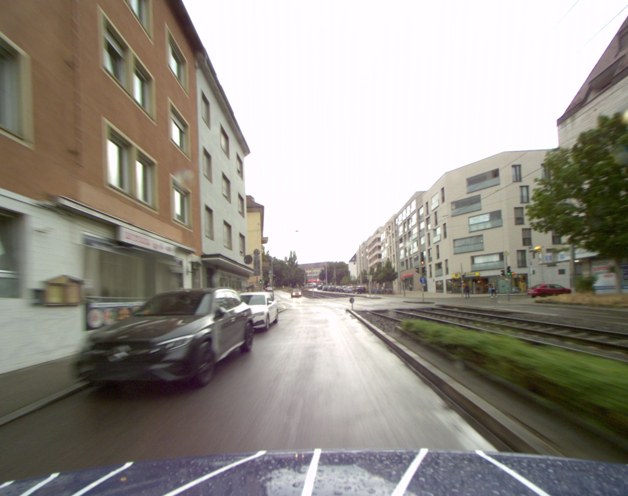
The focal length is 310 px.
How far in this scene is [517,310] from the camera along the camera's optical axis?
17.3 meters

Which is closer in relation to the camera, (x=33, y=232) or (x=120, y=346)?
(x=120, y=346)

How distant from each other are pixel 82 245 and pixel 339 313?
13623 mm

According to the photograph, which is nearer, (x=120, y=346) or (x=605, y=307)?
(x=120, y=346)

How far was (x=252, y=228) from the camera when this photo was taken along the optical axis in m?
45.4

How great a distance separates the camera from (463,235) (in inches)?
1850

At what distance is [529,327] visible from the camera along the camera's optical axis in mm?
11540

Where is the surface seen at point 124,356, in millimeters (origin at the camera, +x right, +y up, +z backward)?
(-2623, -1512, -4242)

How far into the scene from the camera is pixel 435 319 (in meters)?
14.9

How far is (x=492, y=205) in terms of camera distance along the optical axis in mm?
44147

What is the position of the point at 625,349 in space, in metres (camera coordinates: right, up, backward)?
(8.04, -2.61, -7.70)

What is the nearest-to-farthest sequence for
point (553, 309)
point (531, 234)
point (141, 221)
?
1. point (141, 221)
2. point (553, 309)
3. point (531, 234)

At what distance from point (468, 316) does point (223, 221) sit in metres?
15.2

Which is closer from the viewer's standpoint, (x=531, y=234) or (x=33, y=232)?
(x=33, y=232)

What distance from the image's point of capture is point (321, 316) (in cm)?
1719

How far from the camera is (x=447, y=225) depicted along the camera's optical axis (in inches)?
1946

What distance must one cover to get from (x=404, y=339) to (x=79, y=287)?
8.26 meters

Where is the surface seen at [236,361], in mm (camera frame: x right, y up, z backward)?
(-1844, -2705, -7242)

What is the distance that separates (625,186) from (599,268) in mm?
8688

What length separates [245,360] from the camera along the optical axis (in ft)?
23.7

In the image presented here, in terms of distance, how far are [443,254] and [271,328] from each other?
146 feet

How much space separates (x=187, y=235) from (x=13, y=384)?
31.0ft

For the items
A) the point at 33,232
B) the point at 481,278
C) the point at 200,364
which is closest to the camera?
the point at 200,364
